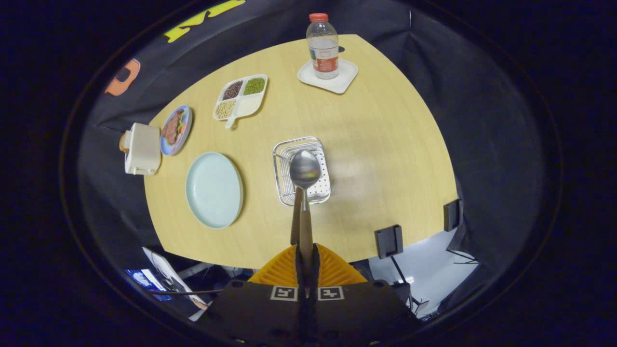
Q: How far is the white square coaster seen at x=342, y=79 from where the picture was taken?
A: 316 millimetres, roughly.
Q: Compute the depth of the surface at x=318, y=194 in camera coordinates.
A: Somewhere near 307 millimetres.
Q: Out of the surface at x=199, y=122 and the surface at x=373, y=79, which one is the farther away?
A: That's the surface at x=199, y=122.
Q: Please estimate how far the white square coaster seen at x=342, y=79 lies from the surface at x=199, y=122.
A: About 459 millimetres apart.
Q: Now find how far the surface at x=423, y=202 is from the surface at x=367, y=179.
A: Just about 157 millimetres.
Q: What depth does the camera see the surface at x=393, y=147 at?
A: It's 302 millimetres away.
